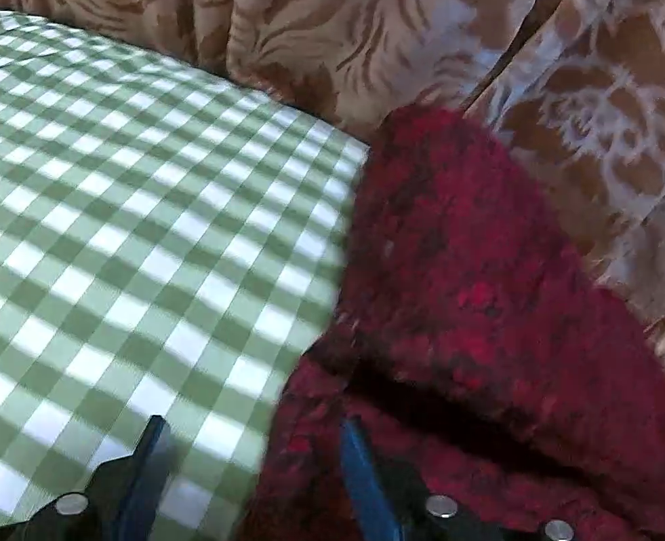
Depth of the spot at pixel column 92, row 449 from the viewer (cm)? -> 10.0 cm
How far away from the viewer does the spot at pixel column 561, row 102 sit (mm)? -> 283 mm
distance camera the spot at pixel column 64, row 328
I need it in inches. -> 4.8 in
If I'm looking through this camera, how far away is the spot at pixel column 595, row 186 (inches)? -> 12.2 in
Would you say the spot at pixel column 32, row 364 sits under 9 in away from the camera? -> Yes
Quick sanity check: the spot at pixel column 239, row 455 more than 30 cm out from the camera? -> No
